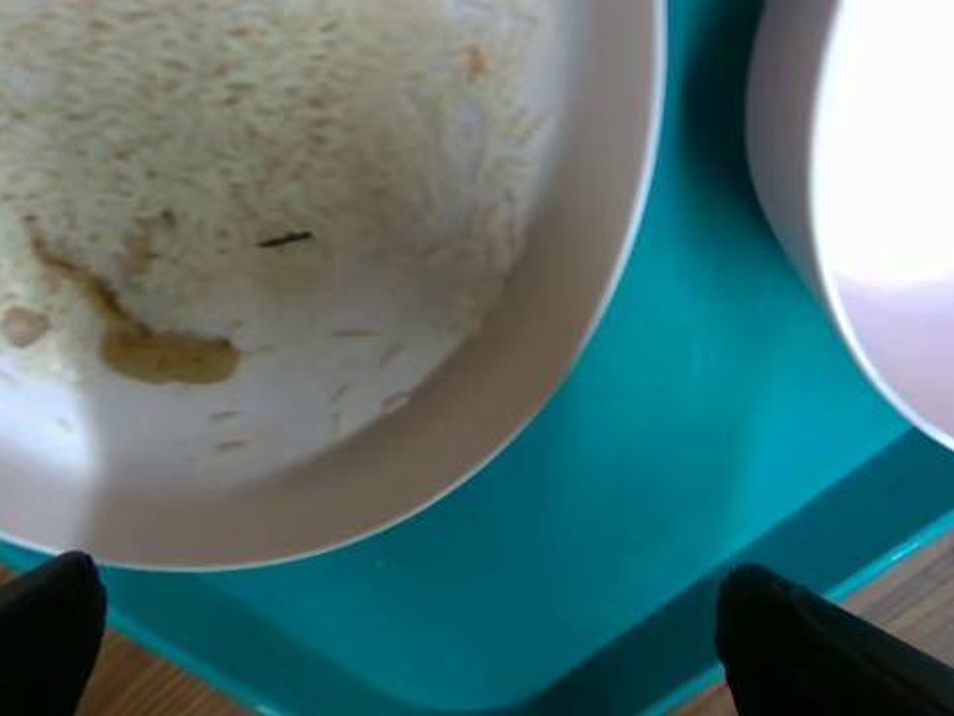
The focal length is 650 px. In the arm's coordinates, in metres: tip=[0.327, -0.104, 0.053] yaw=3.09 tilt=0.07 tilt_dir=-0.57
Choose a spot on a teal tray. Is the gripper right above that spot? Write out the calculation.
Teal tray: pixel (611, 537)
Spot straight below the gripper: (424, 409)
Gap right in the image ≈ 0.048 m
Gap up in the image ≈ -0.040 m
Image right, in the arm's axes = (cos(yaw), sin(yaw)) = (cos(3.09), sin(3.09)) = (-0.999, 0.052)
Image up, in the arm's axes = (-sin(yaw), cos(yaw)) = (-0.052, -0.999)
Move = gap right × image right + gap up × image up = 0.048 × (-0.999, 0.052) + (-0.040) × (-0.052, -0.999) = (-0.046, 0.042) m
Goal = tip + move = (0.327, -0.104) + (-0.046, 0.042) = (0.281, -0.062) m
Length of the move = √((-0.046)² + 0.042²) = 0.062 m
Lined up (within 0.02 m)? 0.062 ≥ 0.02, so no
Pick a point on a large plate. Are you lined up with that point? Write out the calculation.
Large plate: pixel (436, 384)
Spot straight below the gripper: (424, 409)
Gap right in the image ≈ 0.003 m
Gap up in the image ≈ 0.006 m
Image right, in the arm's axes = (cos(yaw), sin(yaw)) = (cos(3.09), sin(3.09)) = (-0.999, 0.052)
Image up, in the arm's axes = (-sin(yaw), cos(yaw)) = (-0.052, -0.999)
Move = gap right × image right + gap up × image up = 0.003 × (-0.999, 0.052) + 0.006 × (-0.052, -0.999) = (-0.003, -0.006) m
Goal = tip + move = (0.327, -0.104) + (-0.003, -0.006) = (0.324, -0.110) m
Length of the move = √((-0.003)² + (-0.006)²) = 0.007 m
Lined up (within 0.02 m)? 0.007 < 0.02, so yes
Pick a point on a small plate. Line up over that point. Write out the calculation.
Small plate: pixel (949, 219)
Spot straight below the gripper: (424, 409)
Gap right in the image ≈ 0.104 m
Gap up in the image ≈ 0.044 m
Image right, in the arm's axes = (cos(yaw), sin(yaw)) = (cos(3.09), sin(3.09)) = (-0.999, 0.052)
Image up, in the arm's axes = (-sin(yaw), cos(yaw)) = (-0.052, -0.999)
Move = gap right × image right + gap up × image up = 0.104 × (-0.999, 0.052) + 0.044 × (-0.052, -0.999) = (-0.106, -0.039) m
Goal = tip + move = (0.327, -0.104) + (-0.106, -0.039) = (0.221, -0.143) m
Length of the move = √((-0.106)² + (-0.039)²) = 0.113 m
Lined up before the move (within 0.02 m)? 0.113 ≥ 0.02, so no
